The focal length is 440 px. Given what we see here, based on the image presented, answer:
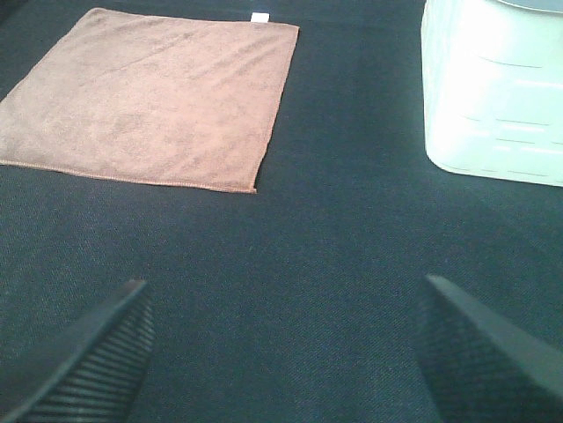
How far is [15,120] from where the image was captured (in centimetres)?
51.3

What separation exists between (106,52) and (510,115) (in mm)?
500

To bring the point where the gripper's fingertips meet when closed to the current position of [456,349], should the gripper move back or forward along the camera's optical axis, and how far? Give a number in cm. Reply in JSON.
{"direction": "back", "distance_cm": 2.3}

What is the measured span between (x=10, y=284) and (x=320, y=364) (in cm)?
27.3

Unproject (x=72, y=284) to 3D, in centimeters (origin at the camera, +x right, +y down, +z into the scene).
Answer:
(-18.2, 7.6, 38.5)

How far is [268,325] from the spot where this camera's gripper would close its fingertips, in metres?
0.255

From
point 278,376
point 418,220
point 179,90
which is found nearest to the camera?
point 278,376

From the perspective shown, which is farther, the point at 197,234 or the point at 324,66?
the point at 324,66

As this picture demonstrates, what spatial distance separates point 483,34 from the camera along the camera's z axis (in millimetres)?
345

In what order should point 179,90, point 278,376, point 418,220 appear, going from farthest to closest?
point 179,90 → point 418,220 → point 278,376

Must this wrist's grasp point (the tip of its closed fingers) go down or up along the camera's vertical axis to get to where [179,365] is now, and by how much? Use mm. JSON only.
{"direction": "down", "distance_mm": 100}

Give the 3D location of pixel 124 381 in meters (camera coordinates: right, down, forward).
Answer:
(-0.035, 0.041, 0.100)

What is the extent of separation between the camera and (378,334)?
0.360 metres

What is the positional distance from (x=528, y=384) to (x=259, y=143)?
438 mm

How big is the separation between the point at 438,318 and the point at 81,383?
0.254 ft

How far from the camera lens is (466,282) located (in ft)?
1.281

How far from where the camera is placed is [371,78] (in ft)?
1.868

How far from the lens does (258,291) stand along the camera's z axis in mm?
383

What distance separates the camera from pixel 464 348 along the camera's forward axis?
9.3cm

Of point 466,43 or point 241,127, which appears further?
point 241,127

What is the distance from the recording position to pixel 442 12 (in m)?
0.448

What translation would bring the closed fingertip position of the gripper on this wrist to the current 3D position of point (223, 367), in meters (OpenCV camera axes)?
(-0.045, 0.101, 0.223)

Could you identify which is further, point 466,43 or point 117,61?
point 117,61

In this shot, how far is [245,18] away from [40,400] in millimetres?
657

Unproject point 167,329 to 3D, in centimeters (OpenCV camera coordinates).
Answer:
(-9.3, 10.8, 36.1)

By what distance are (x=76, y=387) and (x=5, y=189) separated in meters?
0.446

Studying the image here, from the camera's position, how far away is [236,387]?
33.4cm
